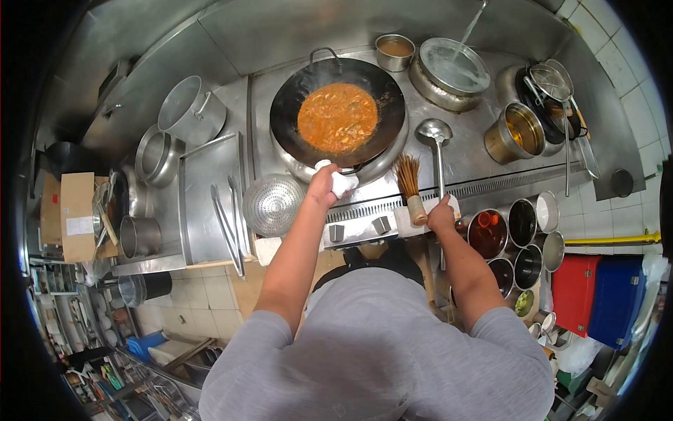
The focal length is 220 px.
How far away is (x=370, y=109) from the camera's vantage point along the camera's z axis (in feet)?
2.325

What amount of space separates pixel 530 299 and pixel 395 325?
2.632ft

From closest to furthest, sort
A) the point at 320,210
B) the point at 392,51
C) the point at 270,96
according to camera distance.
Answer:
the point at 320,210 → the point at 392,51 → the point at 270,96

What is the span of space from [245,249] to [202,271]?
1.265 metres

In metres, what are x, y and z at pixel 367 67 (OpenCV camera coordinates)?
(0.072, -0.497, 0.648)

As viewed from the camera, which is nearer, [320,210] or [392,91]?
[320,210]

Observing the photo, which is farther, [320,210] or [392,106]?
[392,106]

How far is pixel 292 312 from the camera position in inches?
14.36

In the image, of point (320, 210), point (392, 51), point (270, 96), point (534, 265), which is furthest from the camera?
point (270, 96)

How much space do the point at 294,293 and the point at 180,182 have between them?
0.876 meters

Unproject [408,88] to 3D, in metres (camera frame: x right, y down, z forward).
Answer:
(0.289, -0.563, 0.876)

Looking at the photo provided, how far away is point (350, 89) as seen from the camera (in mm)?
722

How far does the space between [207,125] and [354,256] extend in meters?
1.183

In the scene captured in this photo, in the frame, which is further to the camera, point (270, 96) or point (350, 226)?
point (270, 96)

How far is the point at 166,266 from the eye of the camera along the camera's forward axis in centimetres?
77.8

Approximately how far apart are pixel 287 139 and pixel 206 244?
0.575 metres

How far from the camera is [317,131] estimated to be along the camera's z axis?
712mm

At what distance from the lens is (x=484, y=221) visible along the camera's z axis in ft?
2.051

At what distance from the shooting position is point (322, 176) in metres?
0.539

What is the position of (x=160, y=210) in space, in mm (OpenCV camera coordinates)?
(-1060, 14, 880)

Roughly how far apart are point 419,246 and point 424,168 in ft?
2.835

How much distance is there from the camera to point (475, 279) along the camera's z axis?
381mm

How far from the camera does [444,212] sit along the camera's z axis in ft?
2.144
